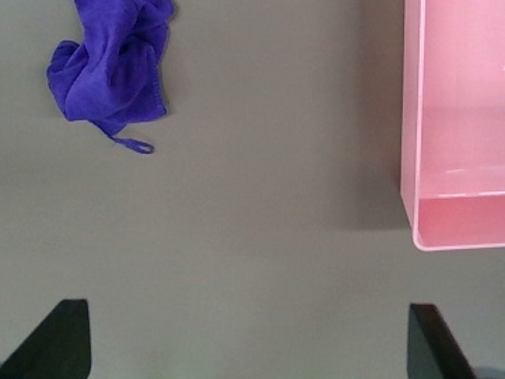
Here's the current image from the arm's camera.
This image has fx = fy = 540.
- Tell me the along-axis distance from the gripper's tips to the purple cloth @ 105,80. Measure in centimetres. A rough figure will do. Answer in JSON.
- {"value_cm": 36}
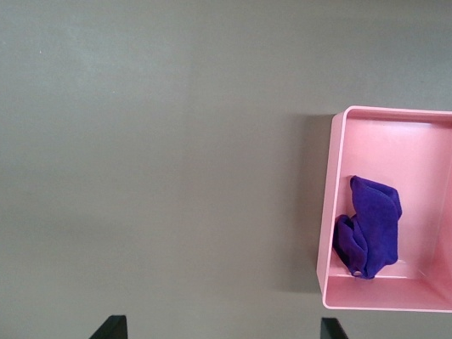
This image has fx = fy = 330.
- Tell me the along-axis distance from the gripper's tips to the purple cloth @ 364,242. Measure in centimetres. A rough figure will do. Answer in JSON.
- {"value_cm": 39}
